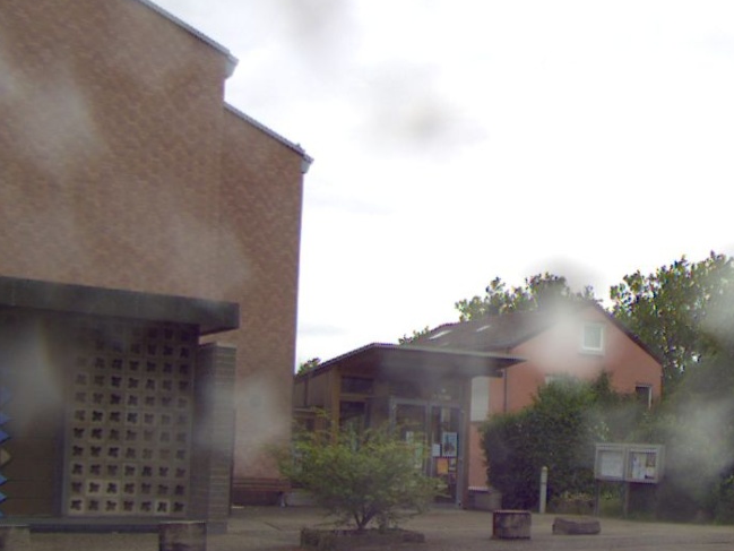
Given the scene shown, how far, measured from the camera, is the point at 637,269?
78936mm

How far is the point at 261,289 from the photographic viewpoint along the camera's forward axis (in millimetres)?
28470

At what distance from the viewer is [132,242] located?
24.5 m

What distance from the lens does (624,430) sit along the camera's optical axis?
2597 centimetres

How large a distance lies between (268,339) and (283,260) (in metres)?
1.98

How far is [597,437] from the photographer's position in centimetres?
2625

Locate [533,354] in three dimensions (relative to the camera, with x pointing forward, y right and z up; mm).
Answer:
(51125, 7757, -3506)

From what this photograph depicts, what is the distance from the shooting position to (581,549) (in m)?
14.7

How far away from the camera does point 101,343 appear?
20.4 m

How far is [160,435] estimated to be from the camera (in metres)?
20.6

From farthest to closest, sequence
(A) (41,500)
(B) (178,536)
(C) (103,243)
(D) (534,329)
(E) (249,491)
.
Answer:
(D) (534,329) → (E) (249,491) → (C) (103,243) → (A) (41,500) → (B) (178,536)

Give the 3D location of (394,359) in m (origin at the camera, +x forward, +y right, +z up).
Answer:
(27.63, 0.71, -2.00)

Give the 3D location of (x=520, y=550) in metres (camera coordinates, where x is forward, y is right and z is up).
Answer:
(14.58, 2.07, -3.55)

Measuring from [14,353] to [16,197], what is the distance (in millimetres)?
4828

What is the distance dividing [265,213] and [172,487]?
31.8 ft

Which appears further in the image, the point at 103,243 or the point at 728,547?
the point at 103,243

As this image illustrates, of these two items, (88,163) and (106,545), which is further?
(88,163)

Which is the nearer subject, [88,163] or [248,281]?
[88,163]

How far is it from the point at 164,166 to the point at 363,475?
38.9 ft

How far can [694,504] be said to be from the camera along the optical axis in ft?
77.2

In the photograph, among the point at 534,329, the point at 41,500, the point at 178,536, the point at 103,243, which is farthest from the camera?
the point at 534,329

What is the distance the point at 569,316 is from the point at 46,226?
32.9 m

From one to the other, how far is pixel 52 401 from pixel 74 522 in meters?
2.35
